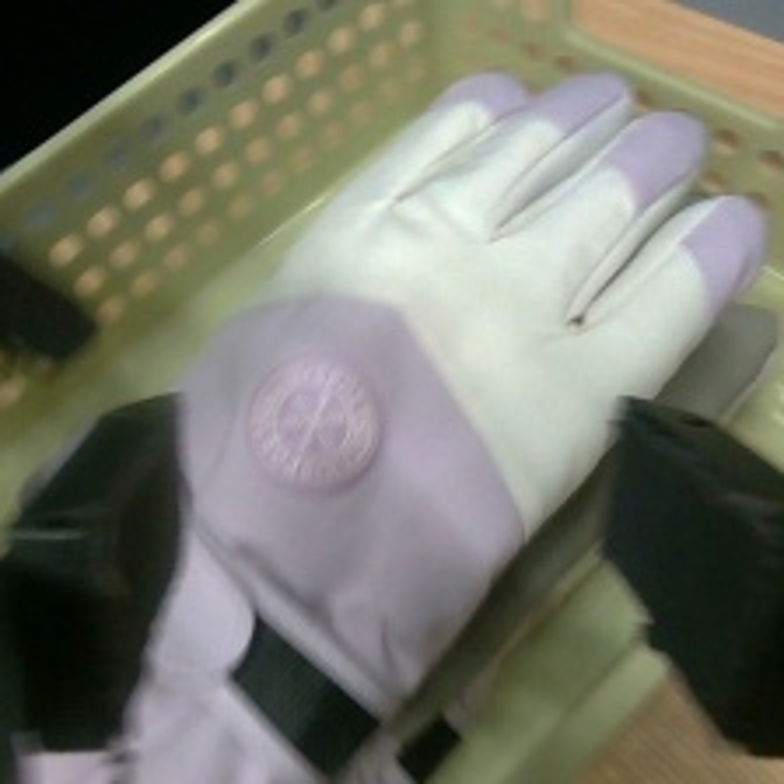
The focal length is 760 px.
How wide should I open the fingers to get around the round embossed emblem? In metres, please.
0.027 m

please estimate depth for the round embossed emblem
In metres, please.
0.162 m

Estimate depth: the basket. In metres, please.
0.256 m

